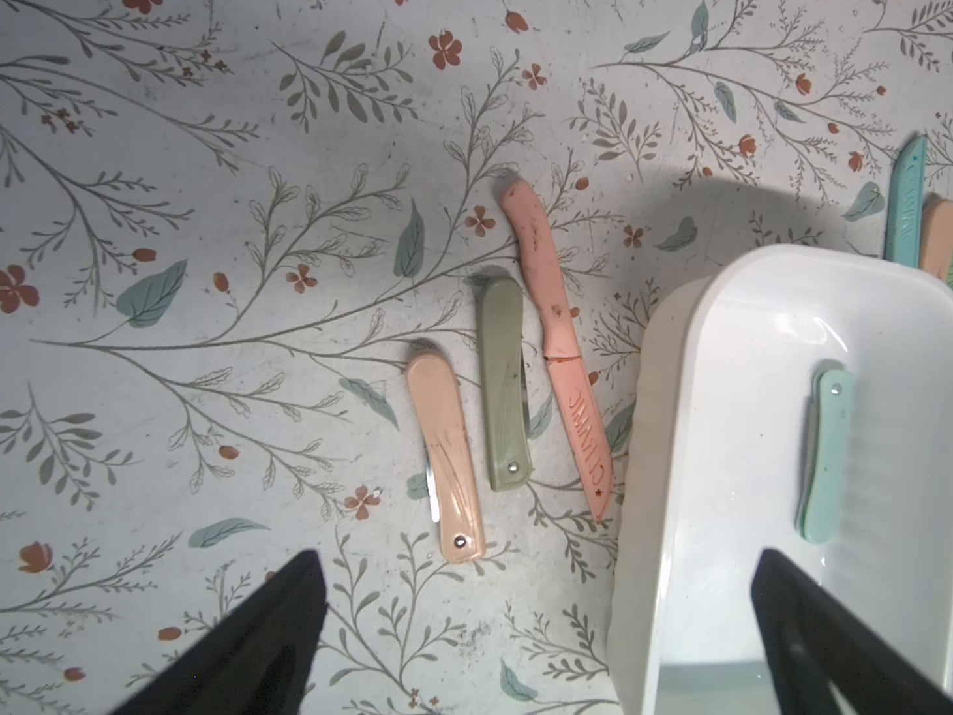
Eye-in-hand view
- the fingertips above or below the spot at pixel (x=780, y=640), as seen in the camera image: above
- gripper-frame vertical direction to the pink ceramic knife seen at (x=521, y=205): up
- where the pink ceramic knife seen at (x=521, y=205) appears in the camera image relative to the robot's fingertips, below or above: above
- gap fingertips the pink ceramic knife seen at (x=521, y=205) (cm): 16.2
